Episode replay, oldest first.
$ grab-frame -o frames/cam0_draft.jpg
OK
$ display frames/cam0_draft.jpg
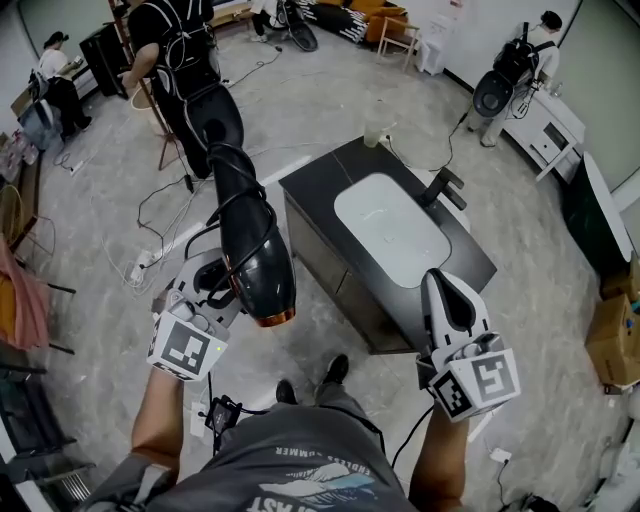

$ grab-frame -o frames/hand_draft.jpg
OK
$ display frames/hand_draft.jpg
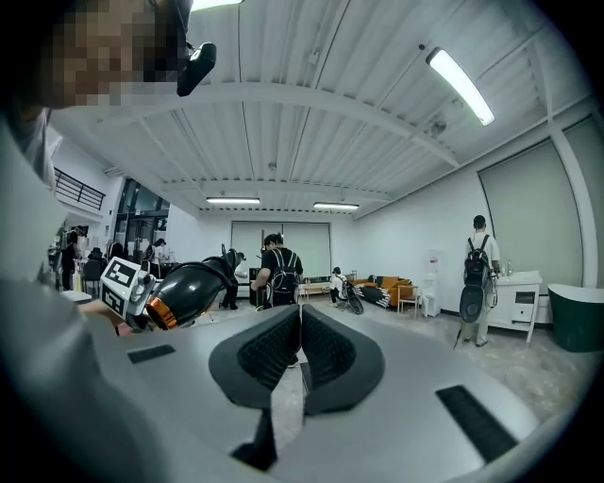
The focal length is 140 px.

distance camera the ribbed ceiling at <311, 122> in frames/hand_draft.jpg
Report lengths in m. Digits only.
1.46

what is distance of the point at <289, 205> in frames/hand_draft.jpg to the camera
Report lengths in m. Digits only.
4.33

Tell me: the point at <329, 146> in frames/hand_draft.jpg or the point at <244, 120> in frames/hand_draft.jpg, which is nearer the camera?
point at <244, 120> in frames/hand_draft.jpg

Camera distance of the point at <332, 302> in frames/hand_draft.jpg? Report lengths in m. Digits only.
3.58

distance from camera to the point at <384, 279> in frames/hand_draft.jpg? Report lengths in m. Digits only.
3.62

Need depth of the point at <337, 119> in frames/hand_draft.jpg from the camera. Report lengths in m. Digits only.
1.41

